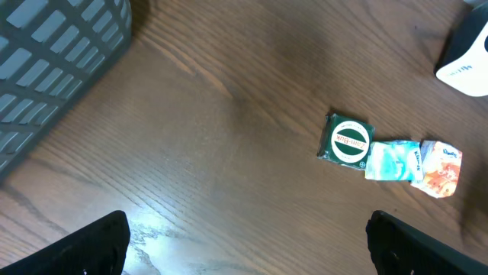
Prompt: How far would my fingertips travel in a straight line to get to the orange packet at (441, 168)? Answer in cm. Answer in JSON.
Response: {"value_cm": 36.8}

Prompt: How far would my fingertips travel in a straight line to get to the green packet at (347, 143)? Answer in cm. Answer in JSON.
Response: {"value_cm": 27.2}

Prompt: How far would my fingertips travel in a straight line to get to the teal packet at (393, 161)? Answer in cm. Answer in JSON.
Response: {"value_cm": 31.1}

